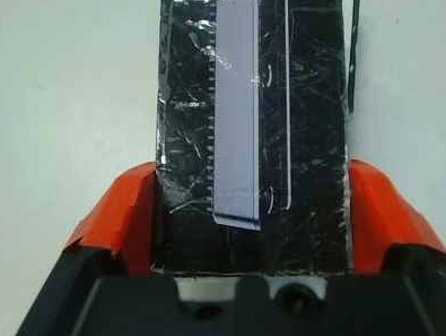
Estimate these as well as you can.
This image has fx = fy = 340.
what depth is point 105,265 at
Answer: 81 millimeters.
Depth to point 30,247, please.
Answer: Roughly 114 millimeters.
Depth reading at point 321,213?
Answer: About 101 millimeters from the camera.
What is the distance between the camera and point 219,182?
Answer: The camera is 108 millimeters from point 219,182.
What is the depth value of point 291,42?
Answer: 116 millimeters, roughly.
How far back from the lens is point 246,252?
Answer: The camera is 101 millimeters from point 246,252.
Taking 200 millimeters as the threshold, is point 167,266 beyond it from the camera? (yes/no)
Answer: No.
